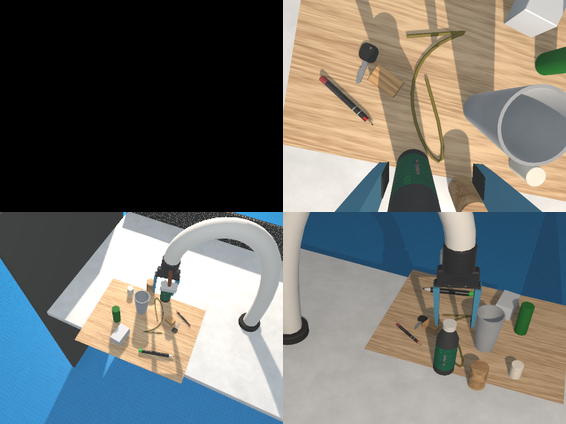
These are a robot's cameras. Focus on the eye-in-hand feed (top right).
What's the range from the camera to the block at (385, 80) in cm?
18.9 centimeters or so.

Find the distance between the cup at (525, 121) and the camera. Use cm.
It's about 16.9 centimeters away.

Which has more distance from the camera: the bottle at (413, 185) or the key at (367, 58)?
the key

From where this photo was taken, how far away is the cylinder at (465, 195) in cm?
19.4 centimeters or so.

